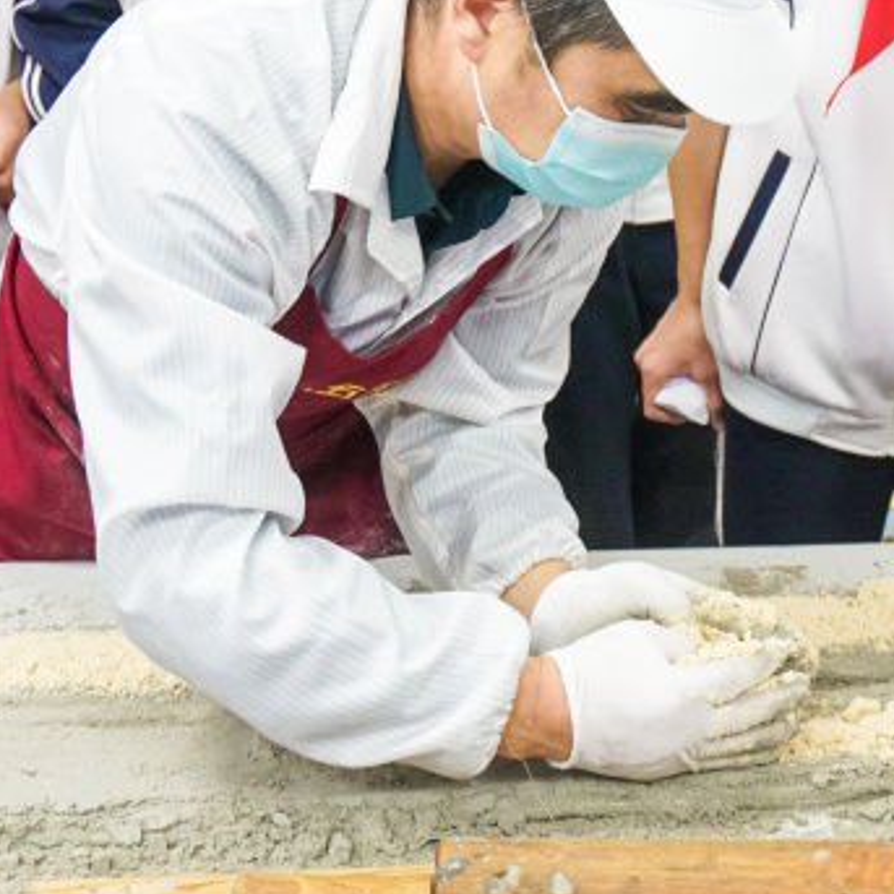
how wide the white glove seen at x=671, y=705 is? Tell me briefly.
0.10 metres
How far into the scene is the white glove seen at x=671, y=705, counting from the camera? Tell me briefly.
It's 1.39 metres away.
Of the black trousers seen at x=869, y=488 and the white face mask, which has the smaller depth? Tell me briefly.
It looks like the white face mask is nearer.
